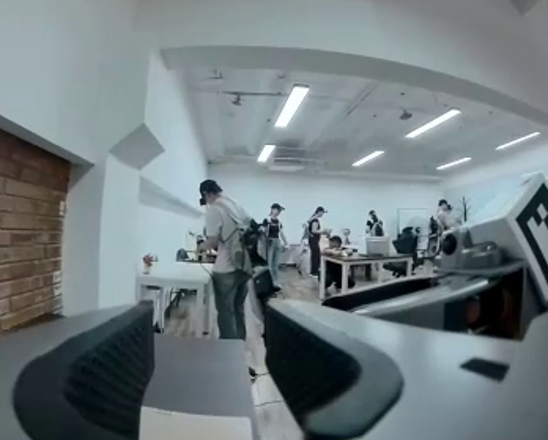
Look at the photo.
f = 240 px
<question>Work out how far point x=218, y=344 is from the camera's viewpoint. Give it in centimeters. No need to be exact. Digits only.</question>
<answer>79</answer>
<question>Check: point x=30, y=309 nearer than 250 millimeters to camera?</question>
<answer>No</answer>
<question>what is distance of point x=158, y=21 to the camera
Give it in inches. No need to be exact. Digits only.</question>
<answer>38</answer>
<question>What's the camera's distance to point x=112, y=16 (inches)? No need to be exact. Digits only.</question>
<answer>28</answer>
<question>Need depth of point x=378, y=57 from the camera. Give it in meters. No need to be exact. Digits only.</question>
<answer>1.23</answer>
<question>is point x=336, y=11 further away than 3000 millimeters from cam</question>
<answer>No</answer>
